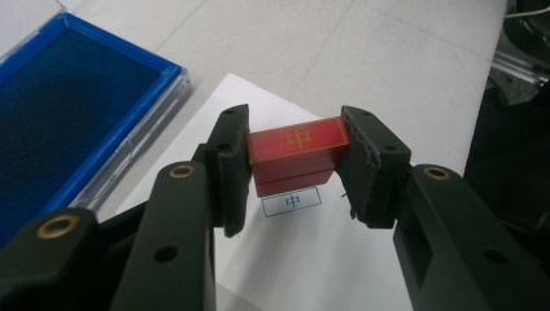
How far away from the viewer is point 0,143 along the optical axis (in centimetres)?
13.3

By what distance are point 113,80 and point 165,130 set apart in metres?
0.038

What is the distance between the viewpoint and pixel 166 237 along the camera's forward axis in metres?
0.056

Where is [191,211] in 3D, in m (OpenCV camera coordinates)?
(-0.019, 0.013, 0.063)

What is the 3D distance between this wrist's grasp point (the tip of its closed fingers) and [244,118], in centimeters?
1.9

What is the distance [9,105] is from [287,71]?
0.150m

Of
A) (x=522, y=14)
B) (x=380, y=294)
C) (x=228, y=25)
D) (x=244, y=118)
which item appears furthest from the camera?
(x=522, y=14)

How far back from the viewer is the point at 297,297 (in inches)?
5.04

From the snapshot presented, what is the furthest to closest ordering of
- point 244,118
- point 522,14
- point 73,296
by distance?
1. point 522,14
2. point 244,118
3. point 73,296

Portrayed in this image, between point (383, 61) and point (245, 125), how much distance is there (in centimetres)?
13.2

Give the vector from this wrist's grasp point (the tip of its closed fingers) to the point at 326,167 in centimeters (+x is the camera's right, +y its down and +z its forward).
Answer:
(1.6, 0.9, 0.5)

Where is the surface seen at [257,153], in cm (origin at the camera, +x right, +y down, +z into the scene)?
(-0.6, -0.1, 9.6)

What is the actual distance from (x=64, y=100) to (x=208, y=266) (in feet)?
0.464

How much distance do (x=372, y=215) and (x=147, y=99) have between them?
0.124 m

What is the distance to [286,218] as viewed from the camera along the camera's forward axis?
0.143 metres

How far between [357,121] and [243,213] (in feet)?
0.163

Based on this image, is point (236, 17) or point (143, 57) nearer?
point (143, 57)

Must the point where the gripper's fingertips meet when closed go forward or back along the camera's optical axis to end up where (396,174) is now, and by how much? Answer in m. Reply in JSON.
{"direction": "back", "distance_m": 0.027}

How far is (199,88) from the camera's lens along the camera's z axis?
17.1cm

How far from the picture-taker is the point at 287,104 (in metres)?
0.171

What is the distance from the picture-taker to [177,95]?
162 mm

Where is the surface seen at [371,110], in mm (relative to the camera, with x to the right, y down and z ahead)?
(59, -28, 173)

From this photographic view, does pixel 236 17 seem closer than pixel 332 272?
No

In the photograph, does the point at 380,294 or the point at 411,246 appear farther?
the point at 380,294

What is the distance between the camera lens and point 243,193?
8.9 centimetres

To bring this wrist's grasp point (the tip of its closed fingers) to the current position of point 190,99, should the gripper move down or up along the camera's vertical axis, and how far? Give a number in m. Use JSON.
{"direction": "up", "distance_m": 0.029}

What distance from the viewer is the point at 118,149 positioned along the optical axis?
138 mm
